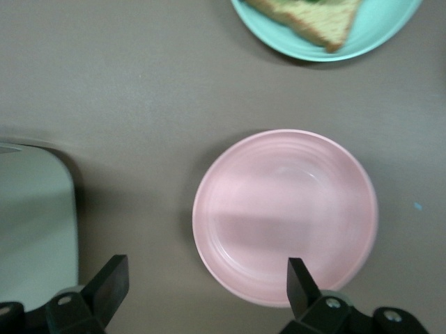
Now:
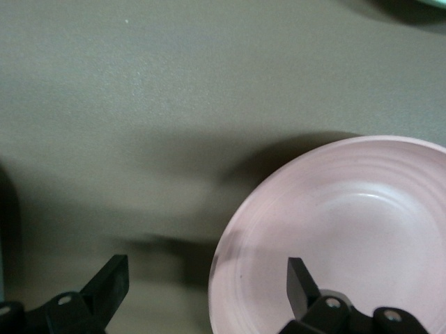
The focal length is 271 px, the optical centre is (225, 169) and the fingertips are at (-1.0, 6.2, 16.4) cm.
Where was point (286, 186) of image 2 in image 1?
[232, 162]
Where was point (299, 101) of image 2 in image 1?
[240, 113]
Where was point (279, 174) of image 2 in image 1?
[225, 154]
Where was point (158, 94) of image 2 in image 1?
[159, 115]
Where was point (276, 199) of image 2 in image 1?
[228, 170]
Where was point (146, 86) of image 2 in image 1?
[152, 110]
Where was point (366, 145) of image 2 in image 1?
[275, 135]
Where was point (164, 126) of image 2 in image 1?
[163, 132]
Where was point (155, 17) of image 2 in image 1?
[155, 73]
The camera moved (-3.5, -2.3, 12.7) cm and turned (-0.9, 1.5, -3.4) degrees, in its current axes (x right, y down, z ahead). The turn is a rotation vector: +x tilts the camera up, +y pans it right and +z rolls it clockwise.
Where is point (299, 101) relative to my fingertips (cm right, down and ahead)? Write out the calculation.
Match in image 1: (240, 113)
Lens distortion: small
With the camera's turn undone = (240, 113) rotated by (0.9, -1.5, 3.4) degrees = (236, 109)
Shift in x = 236 - 299 = -63 px
Pixels from centre = 236 - 225 = 11 px
Depth = (focal length * move right - pixels from centre * move ahead) / shift = (271 * (-3.5) - 11 * 12.7) / (-63) = (-948.5 - 139.7) / (-63) = -1088.2 / (-63) = 17.3 cm
Right of the camera = (x - centre x) * depth / focal length = (299 - 225) * 17.3 / 271 = 4.7 cm
Down from the camera = (y - centre y) * depth / focal length = (101 - 169) * 17.3 / 271 = -4.3 cm
From the fingertips = (right, down, depth) - fingertips = (4.7, -4.3, 17.3) - (-1.0, 6.2, 16.4) = (5.7, -10.5, 0.9) cm
Between the fingers? no
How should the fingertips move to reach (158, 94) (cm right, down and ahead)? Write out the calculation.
Match in image 1: (159, 115)
Lens distortion: small, but the parallax is too slight for a reliable depth
Depth ≈ 16.7 cm
Right of the camera = (x - centre x) * depth / focal length = (158 - 225) * 16.7 / 271 = -4.1 cm
Down from the camera = (y - centre y) * depth / focal length = (94 - 169) * 16.7 / 271 = -4.6 cm
From the fingertips = (right, down, depth) - fingertips = (-4.1, -4.6, 16.7) - (-1.0, 6.2, 16.4) = (-3.1, -10.8, 0.3) cm
Between the fingers? no
